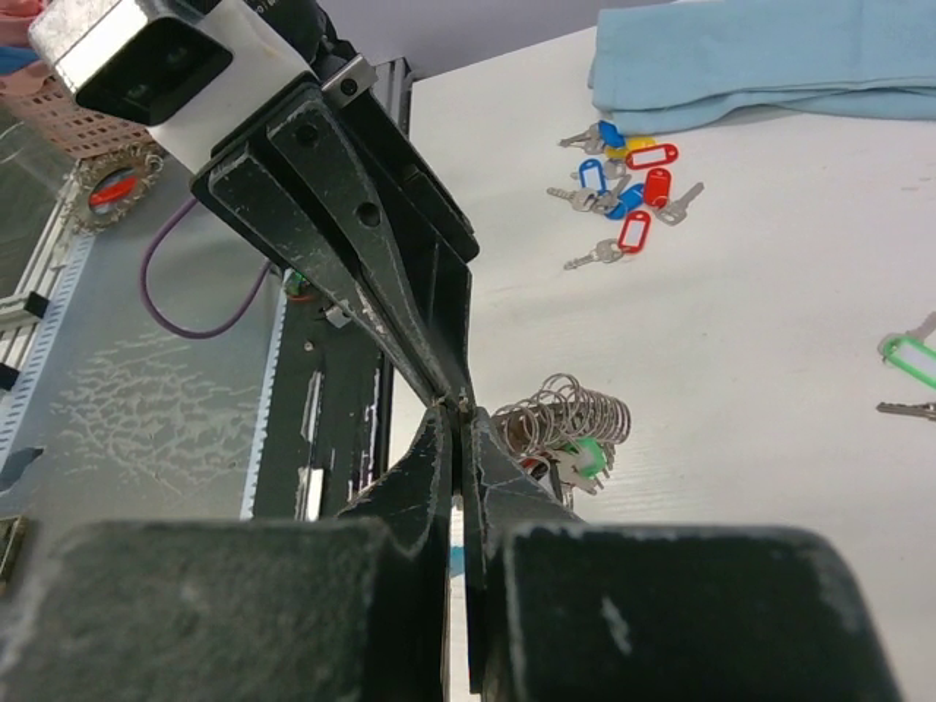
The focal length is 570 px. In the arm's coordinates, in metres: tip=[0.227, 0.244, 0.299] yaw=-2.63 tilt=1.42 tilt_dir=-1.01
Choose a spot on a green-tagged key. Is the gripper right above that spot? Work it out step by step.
Green-tagged key: pixel (904, 351)
Going straight down, the gripper lands at: (588, 579)
Error right in the image ~ 0.234 m
Error up in the image ~ 0.136 m
Image right, in the arm's axes = (cos(yaw), sin(yaw)) = (cos(-2.63), sin(-2.63)) = (-0.872, -0.490)
Image up, in the arm's axes = (-sin(yaw), cos(yaw)) = (0.490, -0.872)
Move = error right * image right + error up * image up = 0.234 * (-0.872, -0.490) + 0.136 * (0.490, -0.872) = (-0.137, -0.233) m
Target = tip + move = (0.227, 0.244) + (-0.137, -0.233) = (0.090, 0.011) m
Distance to move = sqrt((-0.137)**2 + (-0.233)**2) = 0.270 m
Lined up (within 0.02 m)? 0.270 >= 0.02, so no
